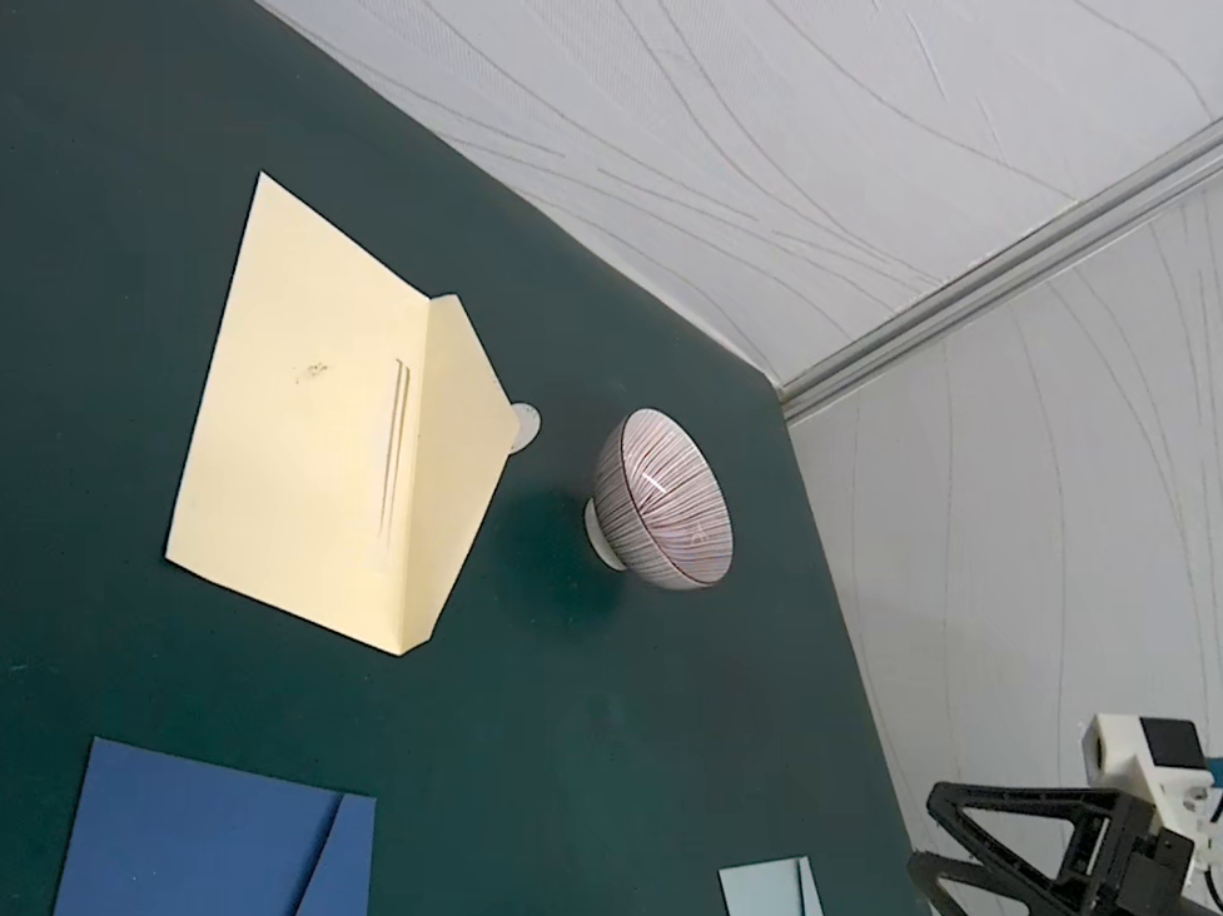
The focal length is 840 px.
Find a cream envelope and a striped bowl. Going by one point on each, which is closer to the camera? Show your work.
Cream envelope: at (354, 428), depth ≈ 41.4 cm
Striped bowl: at (630, 506), depth ≈ 47.6 cm
Compare the depths: 41.4 < 47.6
Closer: cream envelope
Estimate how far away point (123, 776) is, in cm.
27.7
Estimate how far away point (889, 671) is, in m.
0.822
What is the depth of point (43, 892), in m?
0.249
